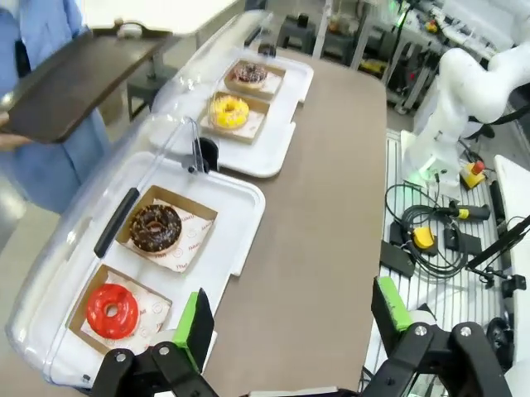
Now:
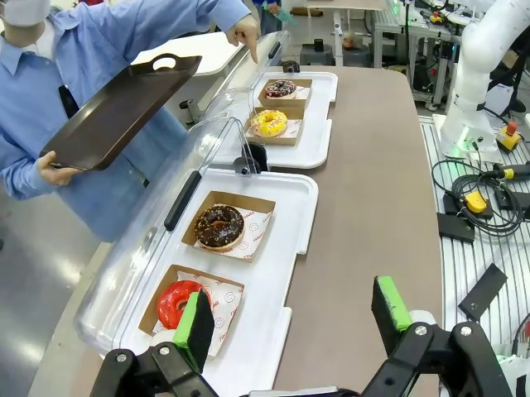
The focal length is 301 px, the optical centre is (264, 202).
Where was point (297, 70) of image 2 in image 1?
[273, 54]
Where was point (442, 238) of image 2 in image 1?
[381, 268]
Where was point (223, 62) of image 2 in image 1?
[198, 25]
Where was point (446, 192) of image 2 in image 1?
[396, 219]
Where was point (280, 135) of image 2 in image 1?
[238, 129]
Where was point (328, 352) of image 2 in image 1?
[247, 379]
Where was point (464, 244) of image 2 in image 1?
[401, 278]
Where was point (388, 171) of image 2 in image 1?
[342, 196]
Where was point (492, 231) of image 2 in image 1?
[432, 271]
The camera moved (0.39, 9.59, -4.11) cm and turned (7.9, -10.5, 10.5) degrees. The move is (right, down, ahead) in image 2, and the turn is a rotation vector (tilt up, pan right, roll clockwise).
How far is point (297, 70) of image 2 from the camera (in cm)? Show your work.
In image 1: (273, 54)
Lens distortion: too large to triangulate
Depth by eye: about 92.1 cm
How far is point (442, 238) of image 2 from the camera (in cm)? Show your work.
In image 1: (381, 268)
Lens distortion: too large to triangulate
Depth by eye: about 64.3 cm
